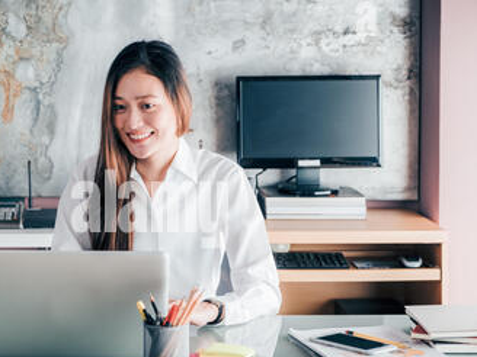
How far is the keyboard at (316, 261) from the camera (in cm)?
338.1
